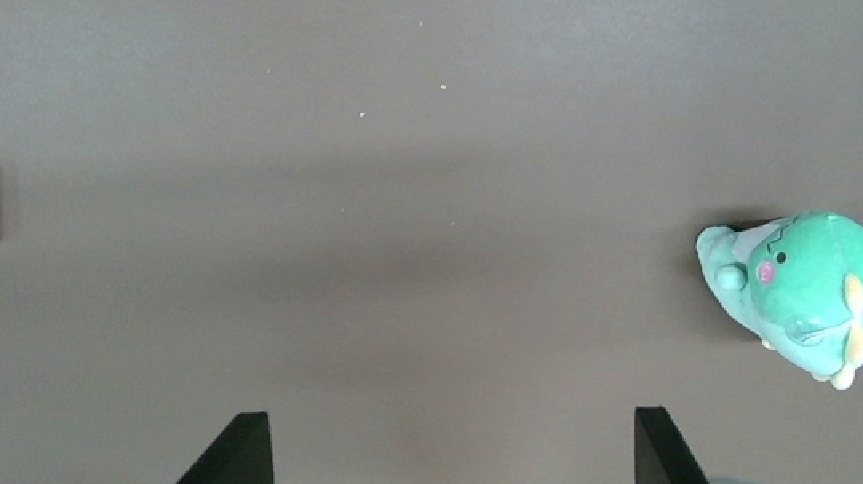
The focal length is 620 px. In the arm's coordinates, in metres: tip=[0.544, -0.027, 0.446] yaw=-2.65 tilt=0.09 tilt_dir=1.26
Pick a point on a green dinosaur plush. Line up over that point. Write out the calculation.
Green dinosaur plush: pixel (811, 293)
Where the gripper would land: (507, 175)
Error right in the picture ≈ 0.224 m
Error up in the picture ≈ -0.063 m
Picture right, in the arm's axes = (cos(yaw), sin(yaw)) = (cos(-2.65), sin(-2.65)) = (-0.882, -0.472)
Picture up, in the arm's axes = (-sin(yaw), cos(yaw)) = (0.472, -0.882)
Move = error right * picture right + error up * picture up = 0.224 * (-0.882, -0.472) + (-0.063) * (0.472, -0.882) = (-0.227, -0.050) m
New position = tip + move = (0.544, -0.027) + (-0.227, -0.050) = (0.317, -0.077) m
Length of the move = sqrt((-0.227)^2 + (-0.050)^2) = 0.232 m
Lined up before the move (within 0.02 m)? 0.232 >= 0.02, so no
